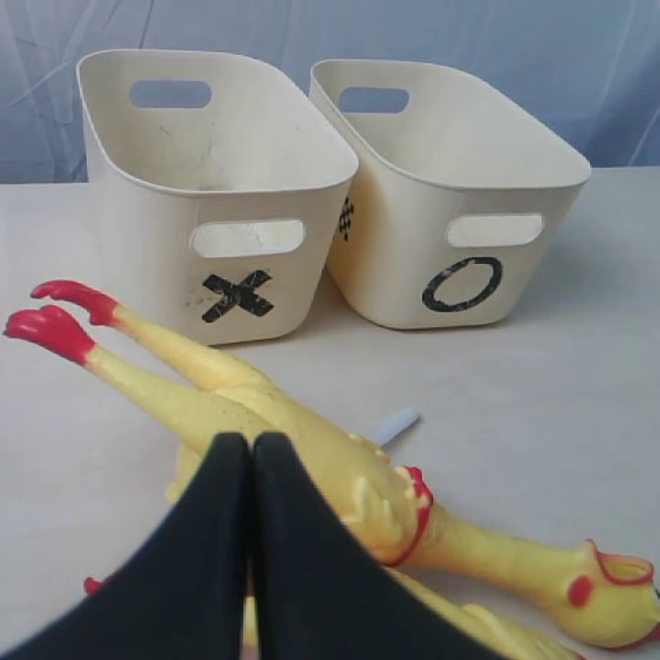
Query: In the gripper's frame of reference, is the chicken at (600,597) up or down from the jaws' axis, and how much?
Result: Down 18.8 centimeters
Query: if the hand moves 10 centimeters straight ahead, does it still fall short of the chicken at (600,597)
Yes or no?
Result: Yes
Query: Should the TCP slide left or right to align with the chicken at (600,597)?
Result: Right
